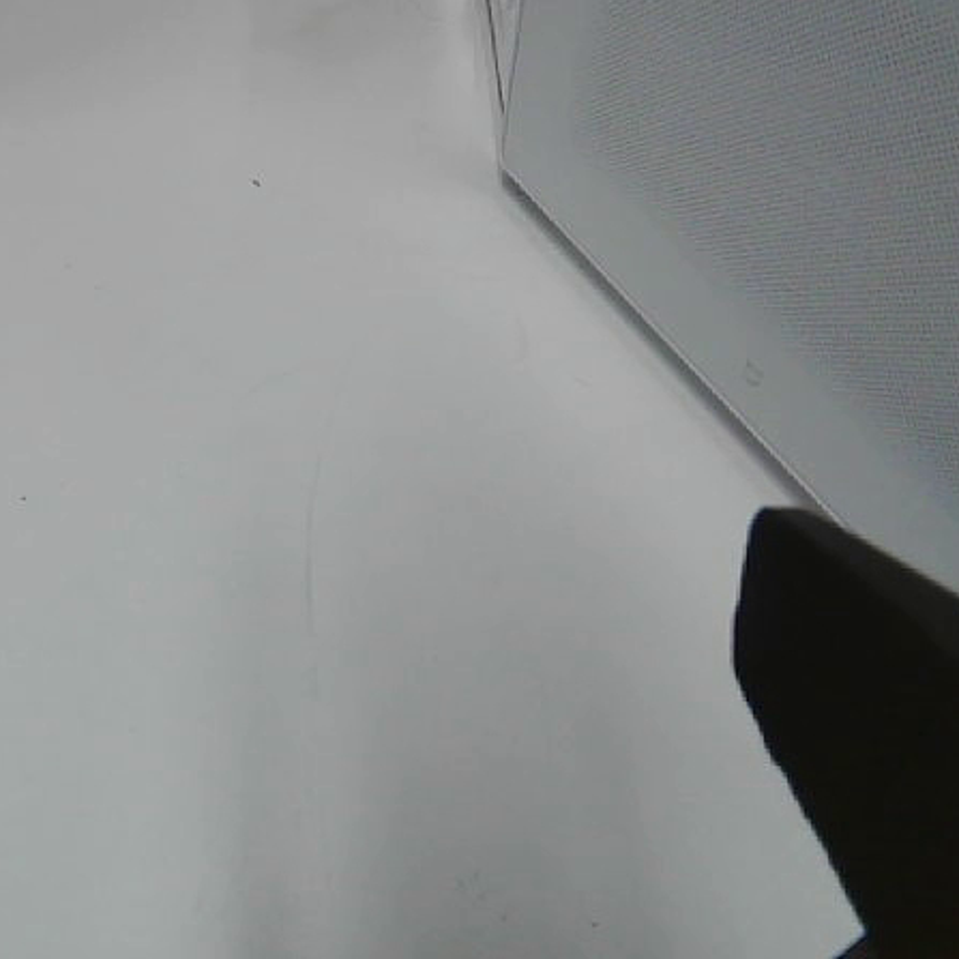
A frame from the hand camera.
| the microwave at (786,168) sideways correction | Right by 6 in. |
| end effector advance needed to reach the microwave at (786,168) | 10 in. |
